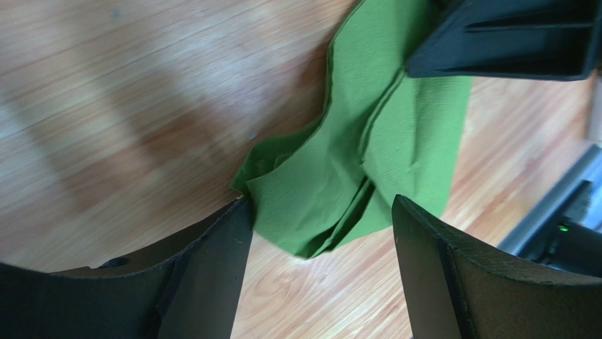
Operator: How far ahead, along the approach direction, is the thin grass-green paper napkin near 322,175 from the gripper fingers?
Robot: The thin grass-green paper napkin near 322,175 is 1.5 centimeters ahead.
